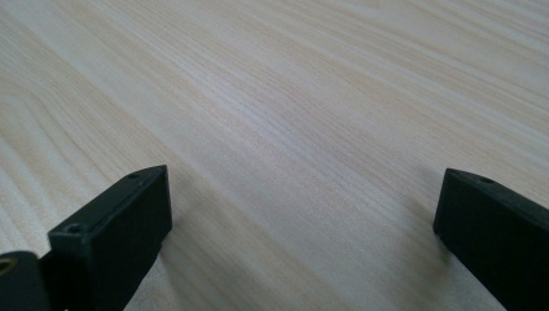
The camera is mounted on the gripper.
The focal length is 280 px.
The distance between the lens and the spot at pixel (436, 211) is 9.5 centimetres.
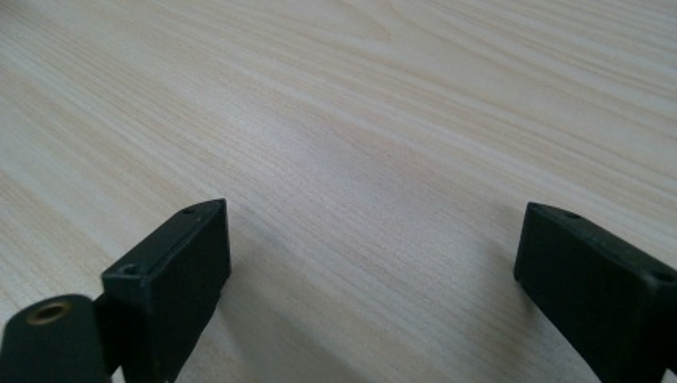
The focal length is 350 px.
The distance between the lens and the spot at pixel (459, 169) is 11.8 centimetres.
